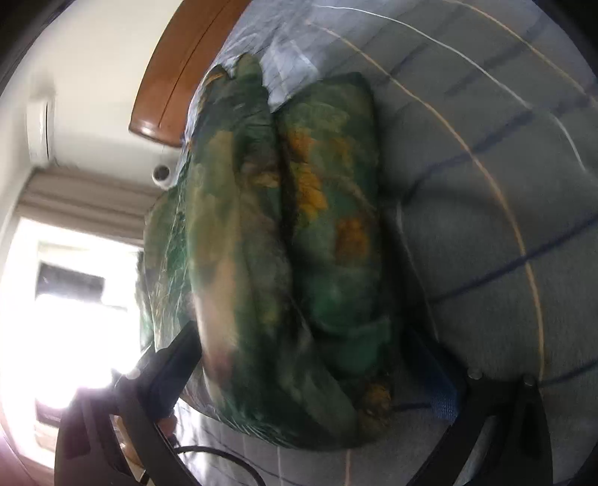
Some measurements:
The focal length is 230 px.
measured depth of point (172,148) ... 161.0 centimetres
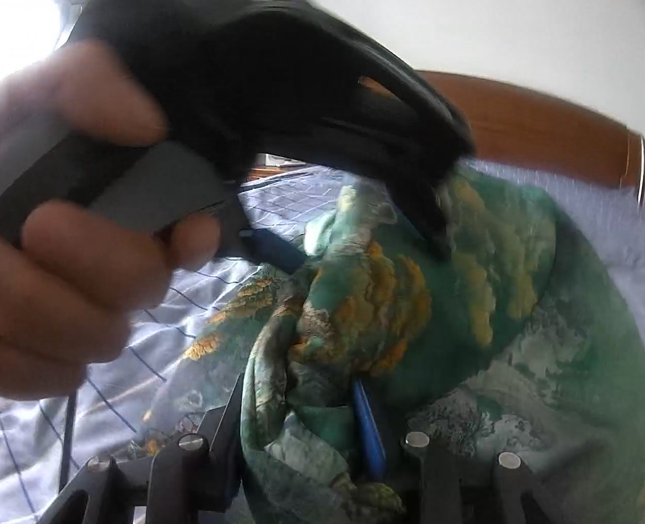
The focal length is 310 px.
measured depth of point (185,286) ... 32.9 centimetres
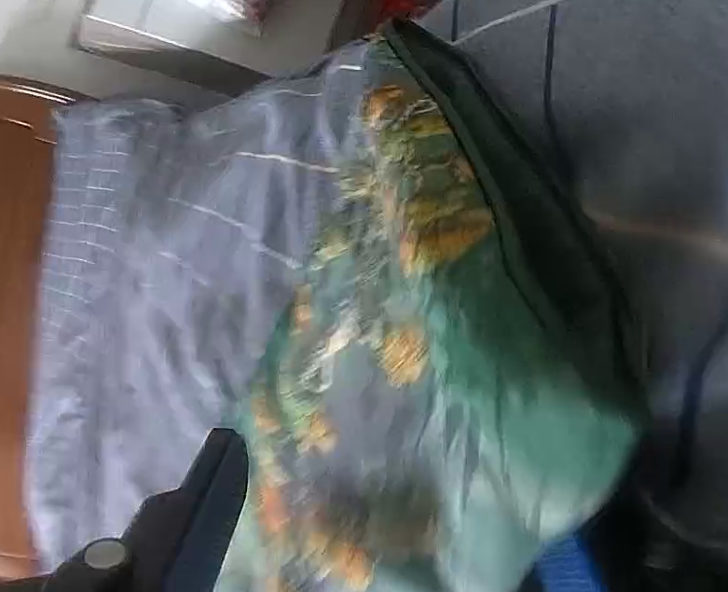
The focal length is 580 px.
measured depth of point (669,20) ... 9.0 centimetres
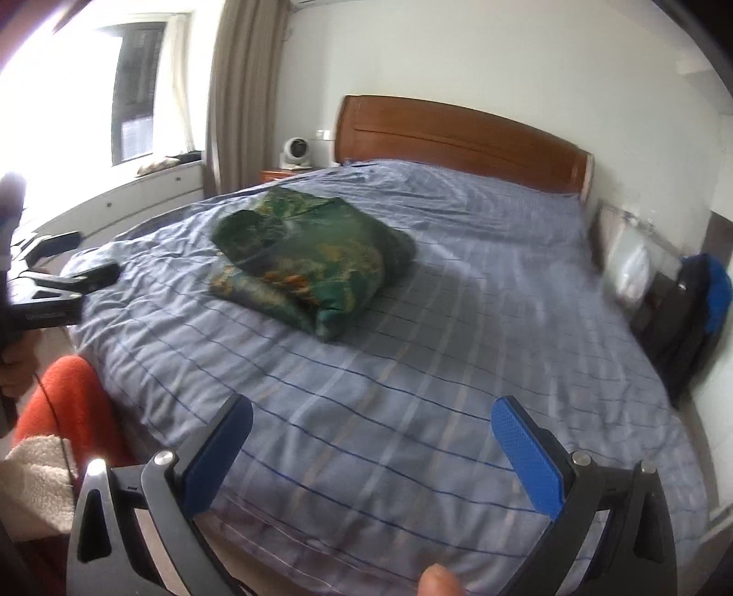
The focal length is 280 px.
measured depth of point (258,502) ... 20.2 centimetres
